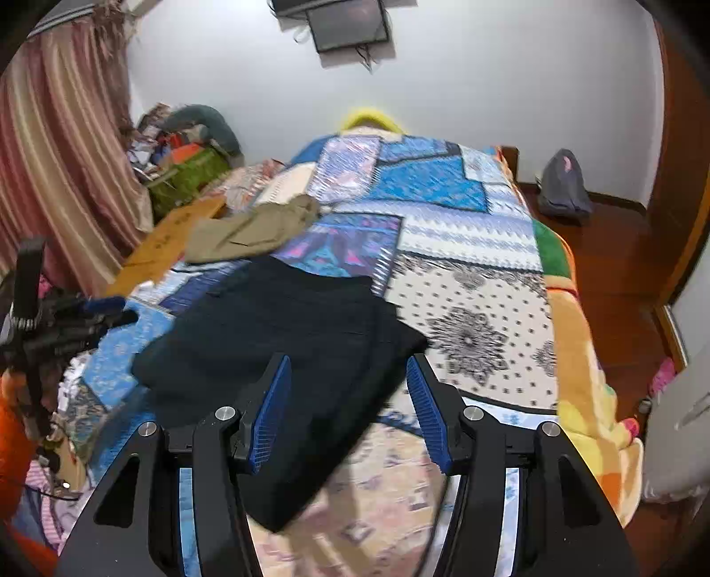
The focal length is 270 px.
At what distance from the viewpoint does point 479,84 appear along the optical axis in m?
1.036

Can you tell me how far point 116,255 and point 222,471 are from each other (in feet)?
6.242

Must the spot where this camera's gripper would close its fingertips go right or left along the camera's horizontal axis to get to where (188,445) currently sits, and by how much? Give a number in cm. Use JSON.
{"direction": "left", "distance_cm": 4.9}

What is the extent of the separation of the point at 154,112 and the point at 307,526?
2.393 meters

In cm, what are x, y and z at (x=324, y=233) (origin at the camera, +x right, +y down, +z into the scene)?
(-3.6, -9.9, 43.6)

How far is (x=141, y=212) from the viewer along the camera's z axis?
1404 mm

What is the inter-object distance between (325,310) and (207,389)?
133 millimetres

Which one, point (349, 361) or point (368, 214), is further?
point (368, 214)

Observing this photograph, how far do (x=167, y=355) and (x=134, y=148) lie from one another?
2.058 metres

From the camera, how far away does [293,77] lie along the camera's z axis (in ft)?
3.995

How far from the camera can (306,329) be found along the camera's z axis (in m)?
0.245

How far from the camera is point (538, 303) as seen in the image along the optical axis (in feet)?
0.989

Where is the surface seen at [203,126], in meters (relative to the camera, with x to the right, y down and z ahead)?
(-0.922, -1.086, 1.350)

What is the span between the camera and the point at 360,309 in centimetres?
25.3

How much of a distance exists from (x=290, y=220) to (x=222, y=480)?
1.766 ft

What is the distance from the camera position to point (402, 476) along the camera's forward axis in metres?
0.165

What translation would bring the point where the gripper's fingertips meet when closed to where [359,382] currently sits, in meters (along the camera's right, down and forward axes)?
(0.009, 0.030, 0.074)

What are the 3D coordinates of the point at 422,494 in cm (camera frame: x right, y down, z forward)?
(5.6, 14.6, 15.6)

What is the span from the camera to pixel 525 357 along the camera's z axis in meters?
0.261

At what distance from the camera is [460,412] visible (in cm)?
7.6

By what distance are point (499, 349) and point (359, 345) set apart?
171 millimetres

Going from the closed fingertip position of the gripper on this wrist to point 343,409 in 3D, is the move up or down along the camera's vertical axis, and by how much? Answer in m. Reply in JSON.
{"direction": "down", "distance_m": 0.046}

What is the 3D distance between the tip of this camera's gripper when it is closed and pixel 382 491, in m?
0.107

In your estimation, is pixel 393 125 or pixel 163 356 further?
pixel 393 125

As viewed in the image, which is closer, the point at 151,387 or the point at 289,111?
the point at 151,387

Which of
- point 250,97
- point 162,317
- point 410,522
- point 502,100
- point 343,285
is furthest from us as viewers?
point 250,97

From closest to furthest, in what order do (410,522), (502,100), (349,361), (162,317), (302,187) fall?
(410,522) < (349,361) < (162,317) < (302,187) < (502,100)
